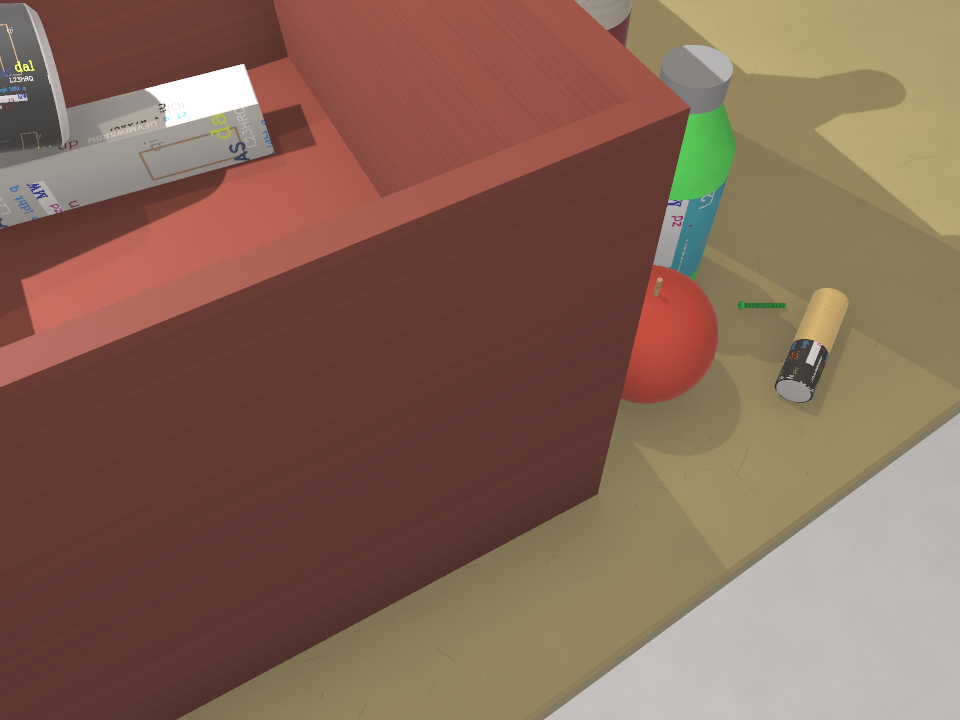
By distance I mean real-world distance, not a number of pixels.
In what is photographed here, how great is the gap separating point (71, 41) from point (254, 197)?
0.149 meters

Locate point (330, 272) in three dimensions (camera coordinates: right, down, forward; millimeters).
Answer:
(-31, -18, 160)

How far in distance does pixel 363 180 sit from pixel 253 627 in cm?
28.9

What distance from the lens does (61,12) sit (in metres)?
0.459

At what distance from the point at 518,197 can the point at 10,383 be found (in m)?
0.108

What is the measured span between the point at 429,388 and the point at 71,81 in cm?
41.6

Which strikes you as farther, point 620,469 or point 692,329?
point 620,469

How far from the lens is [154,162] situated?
18.37 inches

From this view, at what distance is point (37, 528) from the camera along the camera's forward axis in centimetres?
17.6

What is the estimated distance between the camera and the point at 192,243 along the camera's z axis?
1.486 ft

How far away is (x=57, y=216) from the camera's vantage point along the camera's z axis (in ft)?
1.537

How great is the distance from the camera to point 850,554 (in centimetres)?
114.2

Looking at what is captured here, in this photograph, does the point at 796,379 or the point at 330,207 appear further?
the point at 330,207

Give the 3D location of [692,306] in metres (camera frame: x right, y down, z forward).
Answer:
(0.096, -0.024, 0.346)

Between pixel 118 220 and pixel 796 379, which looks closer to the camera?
pixel 796 379

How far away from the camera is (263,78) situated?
0.538 metres

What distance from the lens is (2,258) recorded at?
451 millimetres
